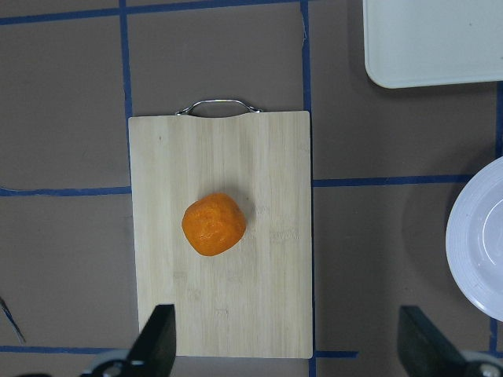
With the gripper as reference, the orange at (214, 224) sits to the left.
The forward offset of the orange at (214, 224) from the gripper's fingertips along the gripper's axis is 26.2 cm.
